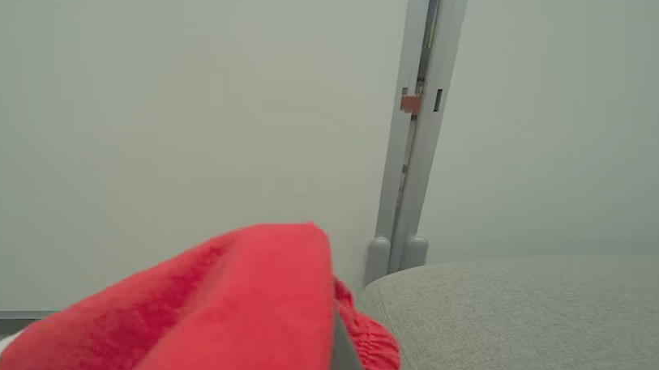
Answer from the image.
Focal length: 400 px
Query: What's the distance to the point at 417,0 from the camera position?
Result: 58.2 centimetres
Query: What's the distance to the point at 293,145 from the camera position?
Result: 61.1 centimetres
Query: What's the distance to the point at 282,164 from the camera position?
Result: 61.7 centimetres
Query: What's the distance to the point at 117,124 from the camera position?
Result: 54.2 centimetres
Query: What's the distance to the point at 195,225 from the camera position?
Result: 62.2 centimetres
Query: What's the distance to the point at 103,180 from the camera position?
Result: 56.4 centimetres
